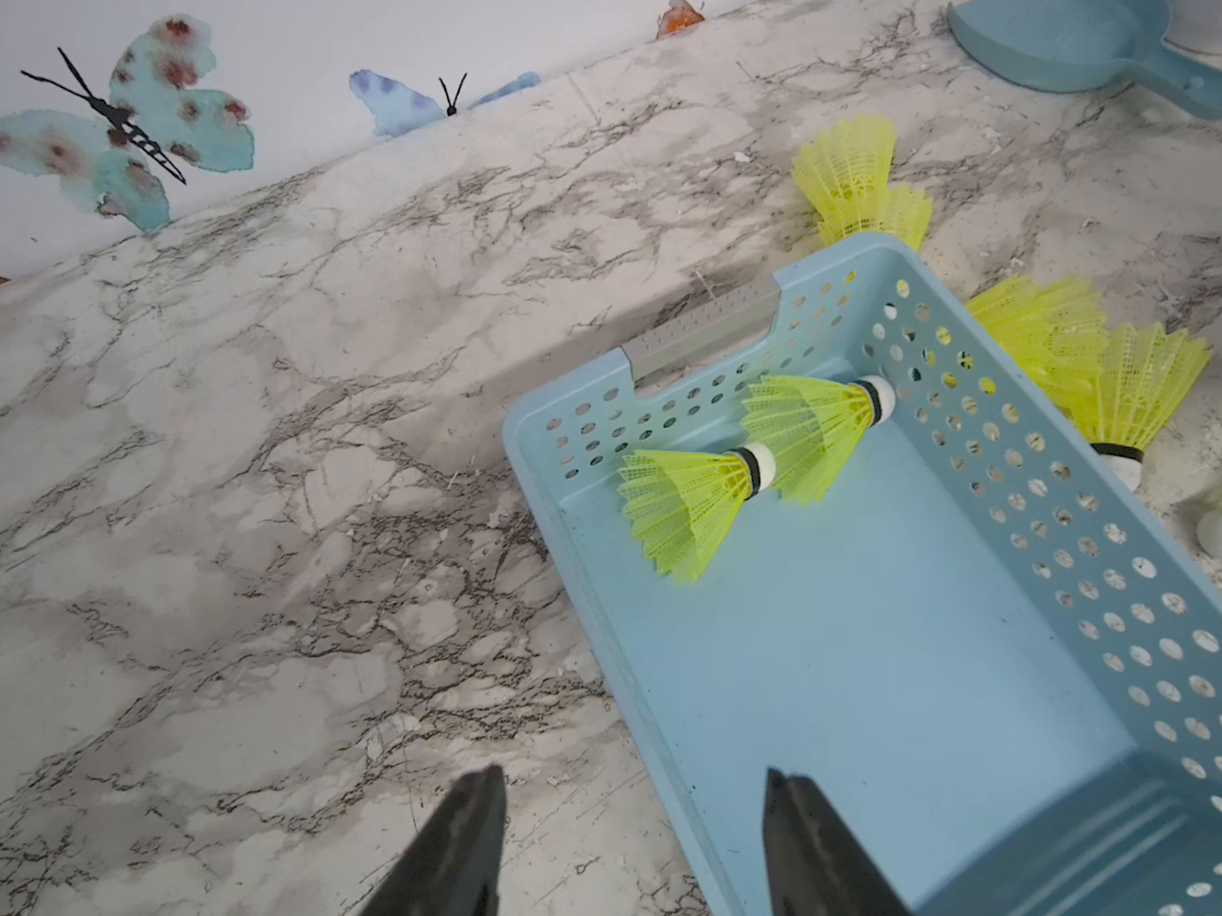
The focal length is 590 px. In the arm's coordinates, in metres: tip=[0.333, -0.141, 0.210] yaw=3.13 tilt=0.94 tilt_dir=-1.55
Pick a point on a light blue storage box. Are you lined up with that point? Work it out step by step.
Light blue storage box: at (957, 640)
Spot straight below the gripper: (643, 787)
Offset right in the picture ≈ 0.154 m
Offset up in the picture ≈ 0.061 m
Picture right, in the arm's axes = (cos(yaw), sin(yaw)) = (cos(3.13), sin(3.13)) = (-1.000, 0.012)
Picture up, in the arm's axes = (-sin(yaw), cos(yaw)) = (-0.012, -1.000)
Move = offset right * picture right + offset up * picture up = 0.154 * (-1.000, 0.012) + 0.061 * (-0.012, -1.000) = (-0.155, -0.059) m
Target = tip + move = (0.333, -0.141) + (-0.155, -0.059) = (0.178, -0.200) m
Length of the move = sqrt((-0.155)^2 + (-0.059)^2) = 0.166 m
Lined up (within 0.02 m)? 0.166 >= 0.02, so no
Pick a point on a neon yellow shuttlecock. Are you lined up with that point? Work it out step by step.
Neon yellow shuttlecock: at (805, 416)
Spot straight below the gripper: (643, 787)
Offset right in the picture ≈ 0.082 m
Offset up in the picture ≈ 0.153 m
Picture right, in the arm's axes = (cos(yaw), sin(yaw)) = (cos(3.13), sin(3.13)) = (-1.000, 0.012)
Picture up, in the arm's axes = (-sin(yaw), cos(yaw)) = (-0.012, -1.000)
Move = offset right * picture right + offset up * picture up = 0.082 * (-1.000, 0.012) + 0.153 * (-0.012, -1.000) = (-0.084, -0.152) m
Target = tip + move = (0.333, -0.141) + (-0.084, -0.152) = (0.249, -0.293) m
Length of the move = sqrt((-0.084)^2 + (-0.152)^2) = 0.174 m
Lined up (within 0.02 m)? 0.174 >= 0.02, so no
